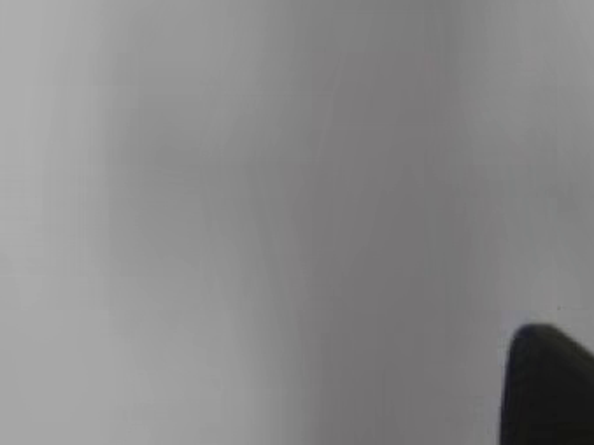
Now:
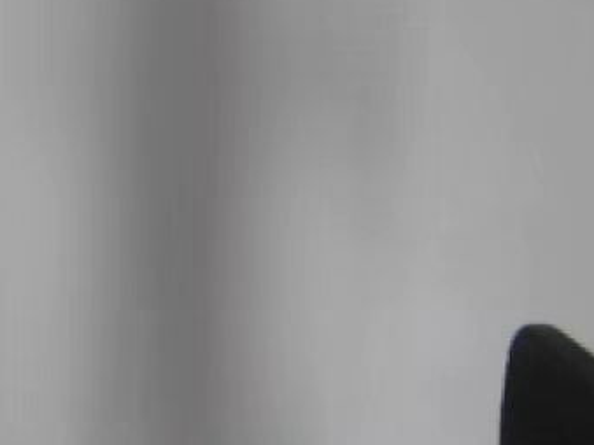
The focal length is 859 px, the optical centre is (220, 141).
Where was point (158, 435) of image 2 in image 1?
out of view
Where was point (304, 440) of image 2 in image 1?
out of view
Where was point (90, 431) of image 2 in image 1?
out of view
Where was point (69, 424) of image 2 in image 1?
out of view
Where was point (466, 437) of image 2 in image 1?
out of view
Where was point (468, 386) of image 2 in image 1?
out of view
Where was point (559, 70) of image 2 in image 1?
out of view
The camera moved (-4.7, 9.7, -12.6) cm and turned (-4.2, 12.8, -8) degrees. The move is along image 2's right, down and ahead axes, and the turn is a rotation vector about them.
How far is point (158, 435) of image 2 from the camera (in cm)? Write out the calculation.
Same point in image 1: out of view, so can't triangulate
Depth by eye: about 33.6 cm
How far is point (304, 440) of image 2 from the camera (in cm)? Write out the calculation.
Same point in image 1: out of view, so can't triangulate
Depth by eye: about 32.9 cm
